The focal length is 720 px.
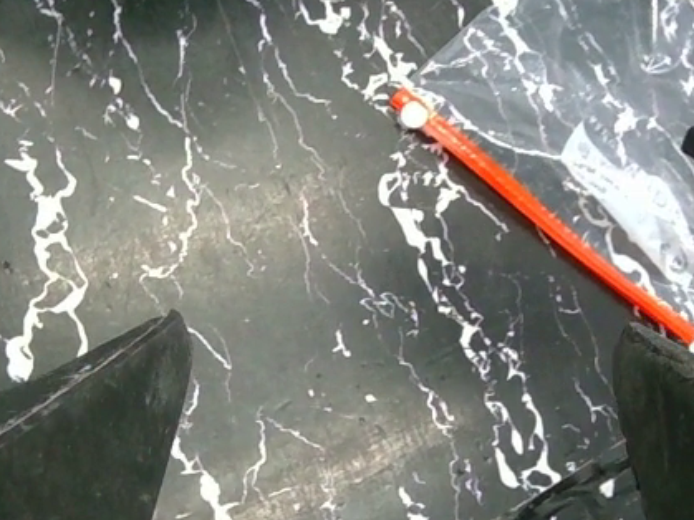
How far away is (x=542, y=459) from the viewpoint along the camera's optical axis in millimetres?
435

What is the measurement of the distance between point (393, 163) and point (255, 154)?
0.084 meters

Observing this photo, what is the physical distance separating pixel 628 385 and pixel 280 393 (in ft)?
0.900

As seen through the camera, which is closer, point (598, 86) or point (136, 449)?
point (136, 449)

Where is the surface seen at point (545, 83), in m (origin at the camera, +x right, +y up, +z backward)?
(0.139, 0.123, -0.485)

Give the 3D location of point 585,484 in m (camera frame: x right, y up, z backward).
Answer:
(0.151, -0.142, -0.444)

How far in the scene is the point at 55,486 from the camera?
0.099 metres

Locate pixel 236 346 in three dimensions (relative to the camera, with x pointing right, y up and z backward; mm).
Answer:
(-57, -46, -385)

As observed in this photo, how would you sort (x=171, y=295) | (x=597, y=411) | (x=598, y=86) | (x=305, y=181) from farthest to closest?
(x=598, y=86), (x=597, y=411), (x=305, y=181), (x=171, y=295)

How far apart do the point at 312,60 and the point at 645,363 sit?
0.341m

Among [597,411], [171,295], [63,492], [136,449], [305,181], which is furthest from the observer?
[597,411]

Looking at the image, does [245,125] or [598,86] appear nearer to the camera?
[245,125]

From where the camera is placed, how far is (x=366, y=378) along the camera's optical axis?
0.406 meters

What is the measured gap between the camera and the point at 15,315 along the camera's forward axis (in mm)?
352

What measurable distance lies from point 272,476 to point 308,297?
0.316ft

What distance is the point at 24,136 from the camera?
1.200 ft

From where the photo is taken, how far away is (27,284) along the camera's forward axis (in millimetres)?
356

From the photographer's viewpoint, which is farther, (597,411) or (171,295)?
(597,411)

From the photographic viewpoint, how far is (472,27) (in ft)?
1.540

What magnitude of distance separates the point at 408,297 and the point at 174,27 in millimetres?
201

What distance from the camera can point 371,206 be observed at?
425 mm

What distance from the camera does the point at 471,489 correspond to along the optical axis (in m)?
0.416

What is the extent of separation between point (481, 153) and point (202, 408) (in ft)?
0.730
